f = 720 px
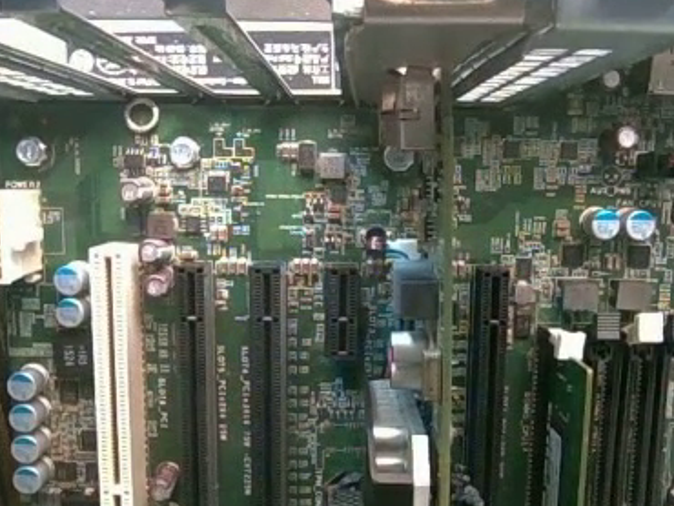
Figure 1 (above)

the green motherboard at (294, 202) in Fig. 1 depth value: 7.9 in
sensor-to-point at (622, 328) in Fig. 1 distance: 7.6 in
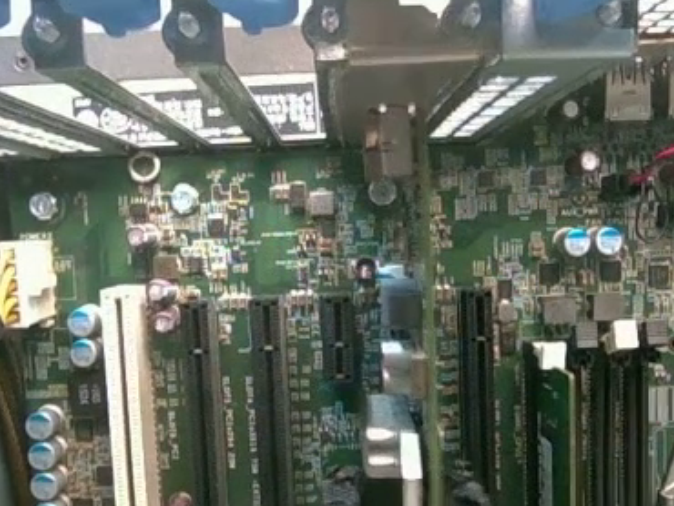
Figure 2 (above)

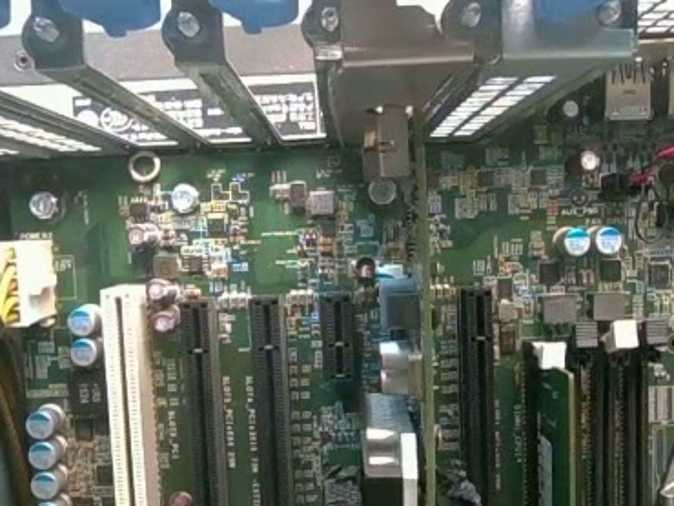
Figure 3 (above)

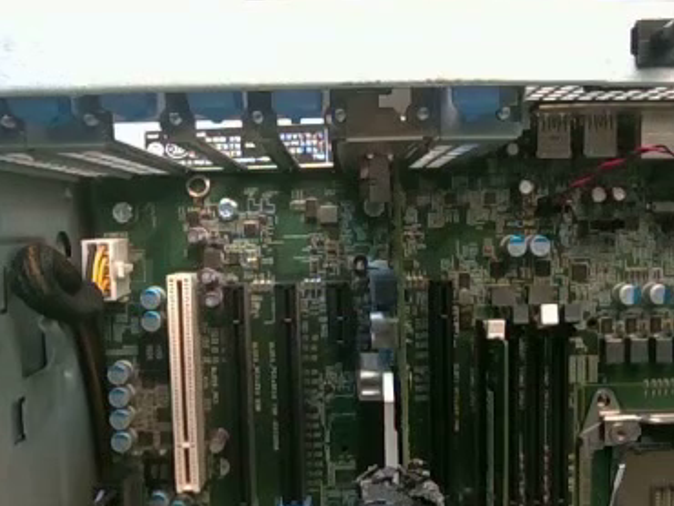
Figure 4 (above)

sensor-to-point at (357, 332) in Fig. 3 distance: 8.5 in
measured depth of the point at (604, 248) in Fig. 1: 7.8 in
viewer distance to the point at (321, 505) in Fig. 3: 8.6 in
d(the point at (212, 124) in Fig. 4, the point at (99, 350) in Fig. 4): 5.6 in
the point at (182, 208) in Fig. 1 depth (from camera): 7.9 in
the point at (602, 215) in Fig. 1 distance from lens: 7.5 in
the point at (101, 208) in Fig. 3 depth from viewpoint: 8.5 in
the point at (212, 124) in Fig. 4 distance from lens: 7.1 in
